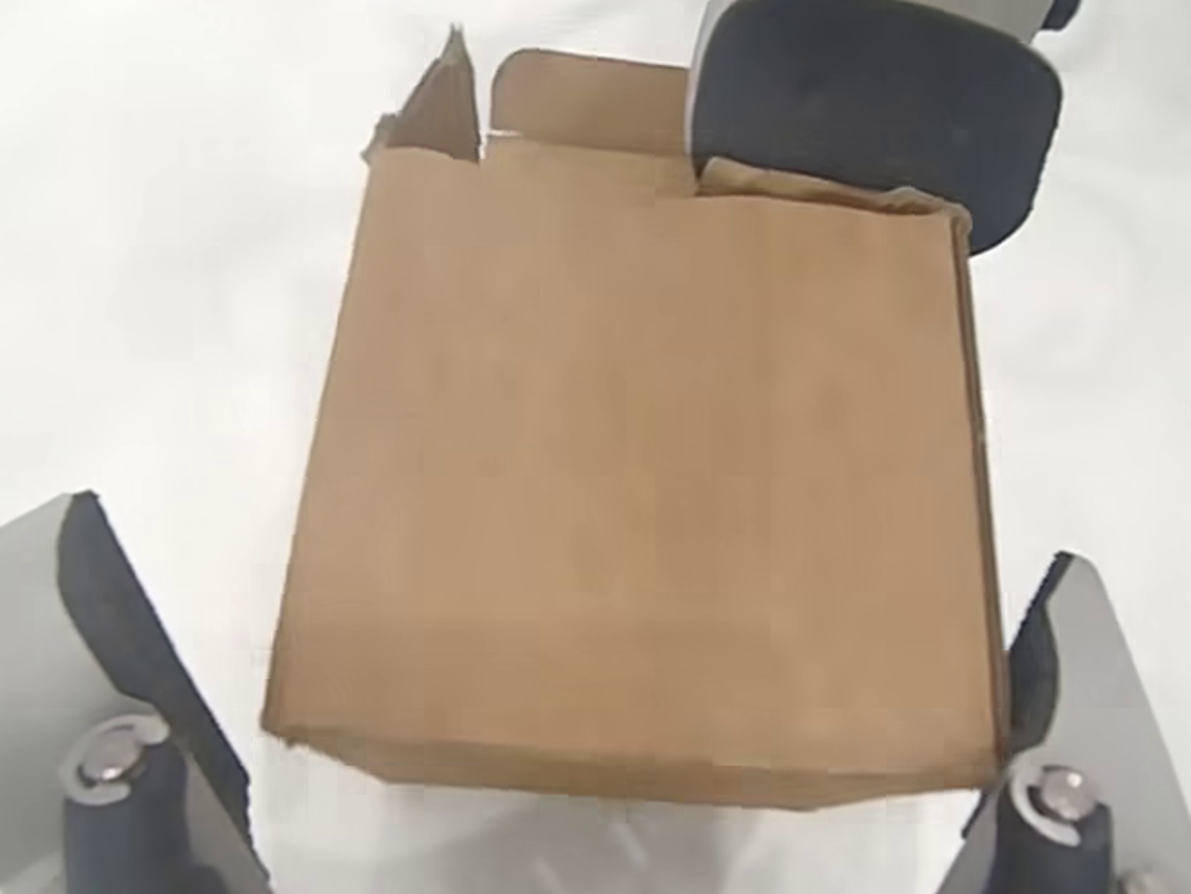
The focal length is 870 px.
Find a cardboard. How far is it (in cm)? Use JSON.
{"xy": [643, 515], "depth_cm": 9.9}
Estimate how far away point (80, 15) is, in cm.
23.1
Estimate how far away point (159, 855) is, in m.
0.073
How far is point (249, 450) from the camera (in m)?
0.190
